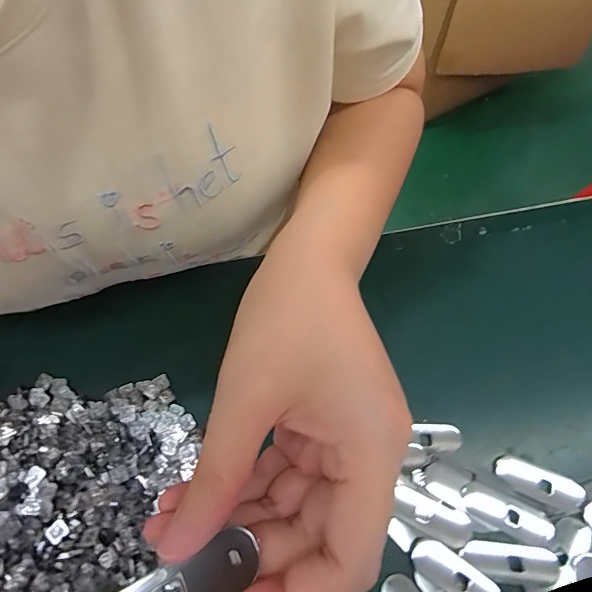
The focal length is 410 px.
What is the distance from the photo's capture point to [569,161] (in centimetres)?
125.1

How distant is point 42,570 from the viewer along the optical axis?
0.232 m

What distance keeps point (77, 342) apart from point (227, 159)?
0.225 meters

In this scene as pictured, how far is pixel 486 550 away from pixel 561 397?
4.37 inches

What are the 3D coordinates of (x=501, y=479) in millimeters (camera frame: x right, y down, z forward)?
(126, 113, 257)

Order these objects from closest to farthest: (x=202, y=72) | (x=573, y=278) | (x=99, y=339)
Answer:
(x=202, y=72) → (x=573, y=278) → (x=99, y=339)

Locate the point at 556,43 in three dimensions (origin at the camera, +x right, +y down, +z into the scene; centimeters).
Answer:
(64.4, -62.5, 101.7)

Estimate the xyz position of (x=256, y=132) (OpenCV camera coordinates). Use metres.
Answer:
(-0.020, -0.081, 0.203)

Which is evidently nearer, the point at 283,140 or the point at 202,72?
the point at 202,72

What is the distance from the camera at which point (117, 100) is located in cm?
16.7

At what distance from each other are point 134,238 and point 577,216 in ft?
1.079

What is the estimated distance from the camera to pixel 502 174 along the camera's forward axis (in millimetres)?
1282

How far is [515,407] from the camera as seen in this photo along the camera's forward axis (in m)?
0.280

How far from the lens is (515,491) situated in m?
0.252

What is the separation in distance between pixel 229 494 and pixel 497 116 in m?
1.495

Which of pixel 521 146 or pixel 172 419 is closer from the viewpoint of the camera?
pixel 172 419

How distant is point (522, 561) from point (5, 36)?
344 mm

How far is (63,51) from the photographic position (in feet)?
0.495

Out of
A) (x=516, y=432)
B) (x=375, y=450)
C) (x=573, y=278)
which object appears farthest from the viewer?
(x=573, y=278)

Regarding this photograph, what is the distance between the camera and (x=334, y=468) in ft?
0.407

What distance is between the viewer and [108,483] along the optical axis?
24.9cm

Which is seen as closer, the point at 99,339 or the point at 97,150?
the point at 97,150

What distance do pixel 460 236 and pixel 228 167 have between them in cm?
20.4
